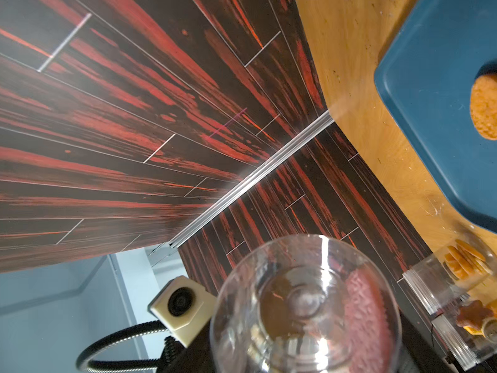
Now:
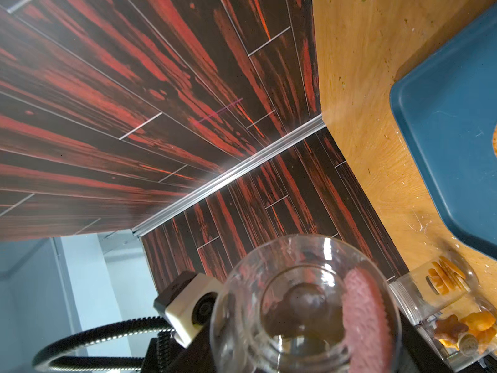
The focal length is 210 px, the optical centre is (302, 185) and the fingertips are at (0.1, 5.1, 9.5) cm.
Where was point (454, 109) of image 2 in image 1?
[433, 85]
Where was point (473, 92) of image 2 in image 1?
[444, 65]
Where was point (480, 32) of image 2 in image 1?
[435, 4]
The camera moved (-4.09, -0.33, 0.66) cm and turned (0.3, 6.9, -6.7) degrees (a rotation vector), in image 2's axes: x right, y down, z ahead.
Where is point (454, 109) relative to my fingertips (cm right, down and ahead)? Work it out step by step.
Match in image 1: (433, 85)
Lens distortion: small
Without the rotation = (433, 85) rotated by (-0.3, -6.9, 6.7) degrees = (410, 106)
Shift in x = 410 - 454 = -44 px
Pixels from centre = 410 - 302 = 108 px
Depth = (focal length * move right - pixels from centre * move ahead) / shift = (210 * (-4.09) - 108 * 0.66) / (-44) = (-858.9 - 71.28) / (-44) = -930.18 / (-44) = 21.1 cm
Right of the camera: about 15.3 cm
Down from the camera: about -7.1 cm
From the fingertips = (right, down, depth) - fingertips = (15.3, -7.1, 21.1) - (0.1, 5.1, 9.5) = (15.2, -12.2, 11.6) cm
Would closing now pinch that exact spot? no
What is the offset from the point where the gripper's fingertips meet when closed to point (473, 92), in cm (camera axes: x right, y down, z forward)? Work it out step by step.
Match in image 1: (444, 65)
Lens distortion: small
Without the rotation = (444, 65) rotated by (-0.3, -6.9, 6.7) degrees = (421, 90)
Shift in x = 421 - 473 = -52 px
Pixels from centre = 421 - 302 = 119 px
Depth = (focal length * move right - pixels from centre * move ahead) / shift = (210 * (-4.09) - 119 * 0.66) / (-52) = (-858.9 - 78.54) / (-52) = -937.44 / (-52) = 18.0 cm
Right of the camera: about 14.7 cm
Down from the camera: about -7.4 cm
From the fingertips = (right, down, depth) - fingertips = (14.7, -7.4, 18.0) - (0.1, 5.1, 9.5) = (14.6, -12.5, 8.5) cm
Would closing now pinch that exact spot? no
